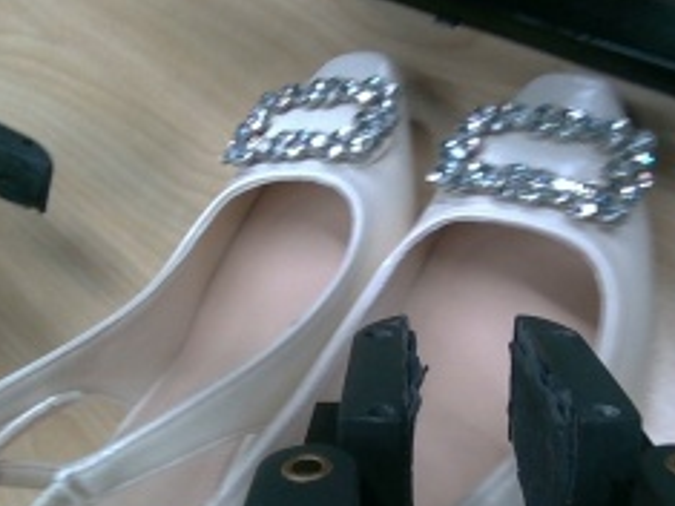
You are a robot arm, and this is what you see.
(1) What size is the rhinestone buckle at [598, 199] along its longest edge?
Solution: 0.055 m
